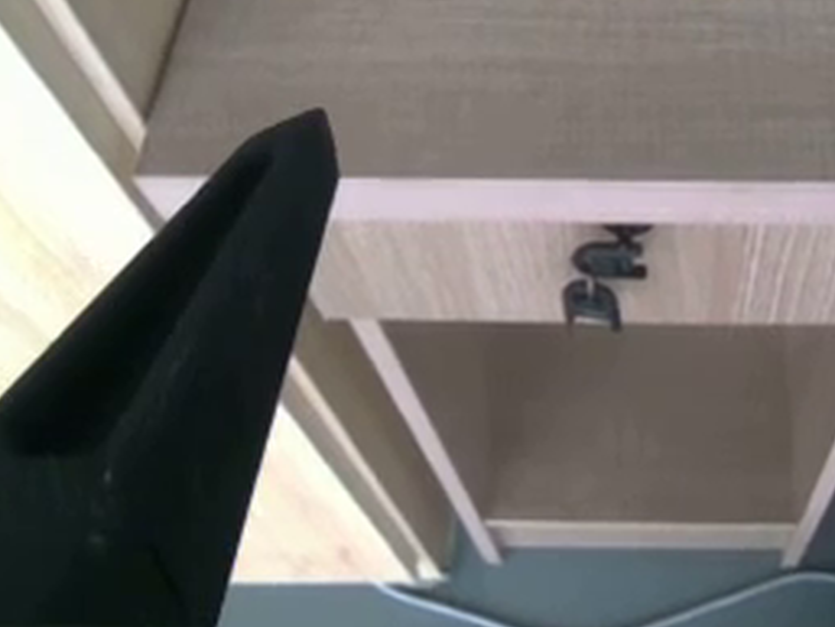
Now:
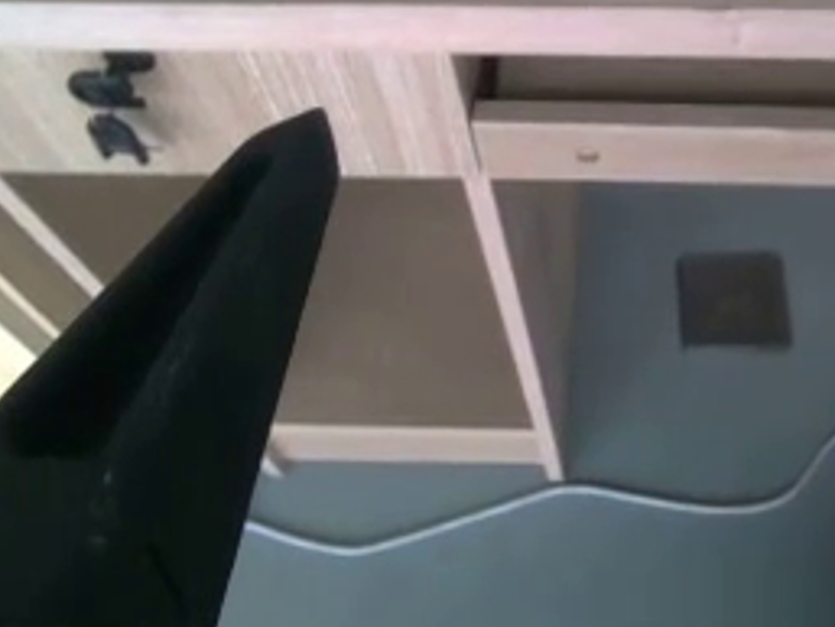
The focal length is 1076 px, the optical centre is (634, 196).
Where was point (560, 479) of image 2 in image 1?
[794, 566]
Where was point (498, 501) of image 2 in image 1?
[731, 591]
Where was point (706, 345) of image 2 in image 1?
out of view
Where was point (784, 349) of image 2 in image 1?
out of view
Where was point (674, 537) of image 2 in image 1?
out of view
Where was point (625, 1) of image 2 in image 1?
out of view
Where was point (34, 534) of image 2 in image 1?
on the gripper
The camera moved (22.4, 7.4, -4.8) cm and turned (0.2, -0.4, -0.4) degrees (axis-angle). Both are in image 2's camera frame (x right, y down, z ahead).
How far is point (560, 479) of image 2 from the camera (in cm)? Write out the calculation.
Match in image 1: (794, 566)
Lens distortion: small
With the camera's turn undone = (794, 566) rotated by (-0.2, 0.4, 0.4) degrees = (799, 572)
Parallax in x = 799 - 560 = 239 px
Pixels from centre = 799 - 634 = 165 px
Depth = (focal length * move right - pixels from centre * move ahead) / parallax = (1076 * 22.4 - 165 * (-4.8)) / 239 = (24102.4 - (-792)) / 239 = 24894.4 / 239 = 104.2 cm
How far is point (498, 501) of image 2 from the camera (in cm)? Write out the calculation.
Match in image 1: (731, 591)
Lens distortion: small
With the camera's turn undone = (731, 591) rotated by (-0.2, 0.4, 0.4) degrees = (736, 596)
Parallax in x = 736 - 498 = 238 px
Pixels from centre = 736 - 634 = 102 px
Depth = (focal length * move right - pixels from centre * move ahead) / parallax = (1076 * 22.4 - 102 * (-4.8)) / 238 = (24102.4 - (-489.6)) / 238 = 24592 / 238 = 103.3 cm
